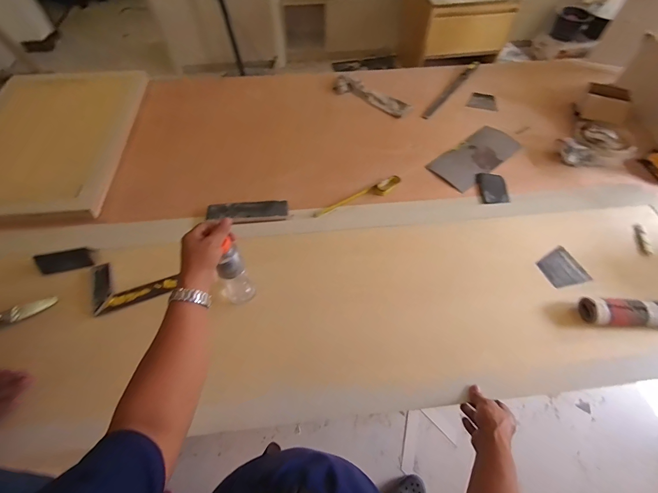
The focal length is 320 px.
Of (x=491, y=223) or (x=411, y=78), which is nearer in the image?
(x=491, y=223)

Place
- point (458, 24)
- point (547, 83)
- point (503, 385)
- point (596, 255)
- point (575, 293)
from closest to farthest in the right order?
point (503, 385) < point (575, 293) < point (596, 255) < point (547, 83) < point (458, 24)

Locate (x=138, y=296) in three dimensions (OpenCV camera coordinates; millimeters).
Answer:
(-440, 115, 742)

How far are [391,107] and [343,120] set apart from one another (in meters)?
0.190

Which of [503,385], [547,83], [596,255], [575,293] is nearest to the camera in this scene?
[503,385]

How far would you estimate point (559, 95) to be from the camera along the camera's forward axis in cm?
112.7

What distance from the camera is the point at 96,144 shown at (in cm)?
113.4

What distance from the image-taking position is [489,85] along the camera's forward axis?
3.921 feet

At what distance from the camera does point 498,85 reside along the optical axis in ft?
3.897

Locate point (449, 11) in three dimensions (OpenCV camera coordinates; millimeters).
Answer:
(559, -1088, 1485)

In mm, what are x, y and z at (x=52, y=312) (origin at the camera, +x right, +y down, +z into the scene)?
(-631, 150, 732)

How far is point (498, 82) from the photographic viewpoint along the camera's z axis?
1.195 meters

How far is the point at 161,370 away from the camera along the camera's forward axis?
0.434 metres

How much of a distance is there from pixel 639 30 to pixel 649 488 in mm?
1630

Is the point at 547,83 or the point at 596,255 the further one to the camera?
the point at 547,83

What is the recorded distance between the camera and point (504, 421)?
0.541 meters

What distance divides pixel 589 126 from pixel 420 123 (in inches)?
20.87

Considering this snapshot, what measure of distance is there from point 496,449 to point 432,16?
1.716 meters

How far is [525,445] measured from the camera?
129.8cm

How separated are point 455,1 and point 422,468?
2.004 m

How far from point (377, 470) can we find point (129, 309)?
1.076 m

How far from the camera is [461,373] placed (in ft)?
2.126

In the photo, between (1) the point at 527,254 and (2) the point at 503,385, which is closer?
(2) the point at 503,385
